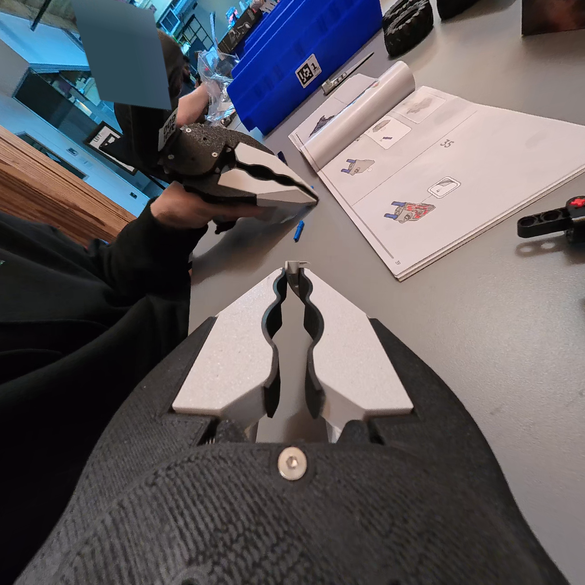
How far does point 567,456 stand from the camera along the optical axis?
8.7cm

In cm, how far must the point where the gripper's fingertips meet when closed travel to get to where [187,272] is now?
29.5

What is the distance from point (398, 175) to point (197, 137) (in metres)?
0.203

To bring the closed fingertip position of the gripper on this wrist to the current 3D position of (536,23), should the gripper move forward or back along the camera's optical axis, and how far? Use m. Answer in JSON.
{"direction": "forward", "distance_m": 0.038}

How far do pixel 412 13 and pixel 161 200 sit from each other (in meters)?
0.392

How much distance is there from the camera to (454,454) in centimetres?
5.5

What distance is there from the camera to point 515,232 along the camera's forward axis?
0.439ft

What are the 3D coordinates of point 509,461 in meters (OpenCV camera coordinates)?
(0.084, 0.065, 0.095)

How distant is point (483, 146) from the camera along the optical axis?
17.3cm

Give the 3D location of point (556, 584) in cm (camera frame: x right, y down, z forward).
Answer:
(4.2, 4.7, 3.9)

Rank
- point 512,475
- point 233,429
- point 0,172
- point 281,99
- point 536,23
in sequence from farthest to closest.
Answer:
point 0,172 → point 281,99 → point 536,23 → point 512,475 → point 233,429

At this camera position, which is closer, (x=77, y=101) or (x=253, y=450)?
(x=253, y=450)

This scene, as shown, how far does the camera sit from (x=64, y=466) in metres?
0.202

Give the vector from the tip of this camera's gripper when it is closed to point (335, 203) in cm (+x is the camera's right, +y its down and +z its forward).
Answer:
(4.3, -7.5, 9.5)

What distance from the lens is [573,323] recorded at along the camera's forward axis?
4.04 inches

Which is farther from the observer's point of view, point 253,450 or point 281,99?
point 281,99

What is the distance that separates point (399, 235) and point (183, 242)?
0.900 ft

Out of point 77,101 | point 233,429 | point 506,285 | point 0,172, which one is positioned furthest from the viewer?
point 77,101

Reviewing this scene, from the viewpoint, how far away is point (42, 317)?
9.43 inches

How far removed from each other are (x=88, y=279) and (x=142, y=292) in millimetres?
65

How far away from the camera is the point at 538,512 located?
85 mm

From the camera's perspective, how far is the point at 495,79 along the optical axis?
0.651 feet

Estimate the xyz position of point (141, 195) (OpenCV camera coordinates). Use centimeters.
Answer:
(-279.6, -179.5, 455.5)

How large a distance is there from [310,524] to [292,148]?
0.442 metres

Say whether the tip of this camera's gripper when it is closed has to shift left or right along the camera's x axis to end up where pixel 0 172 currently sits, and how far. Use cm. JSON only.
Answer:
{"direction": "left", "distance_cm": 74.9}

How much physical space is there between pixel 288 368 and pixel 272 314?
0.093 meters

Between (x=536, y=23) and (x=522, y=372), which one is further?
(x=536, y=23)
